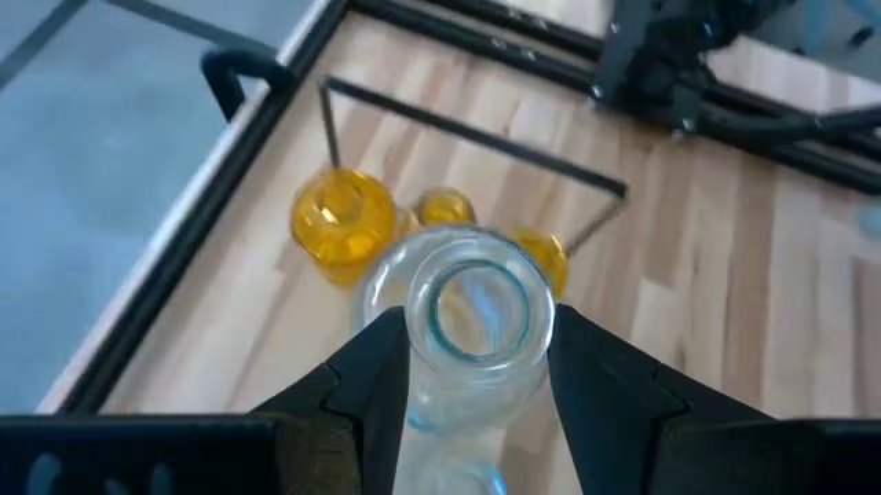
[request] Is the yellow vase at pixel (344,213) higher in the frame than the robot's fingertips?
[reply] yes
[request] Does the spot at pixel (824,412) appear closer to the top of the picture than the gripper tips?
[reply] no
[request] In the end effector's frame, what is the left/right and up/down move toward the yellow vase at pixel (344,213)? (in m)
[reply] left by 0.07 metres and down by 0.02 metres
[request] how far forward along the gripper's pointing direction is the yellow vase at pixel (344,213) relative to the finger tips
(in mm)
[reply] 184 millimetres
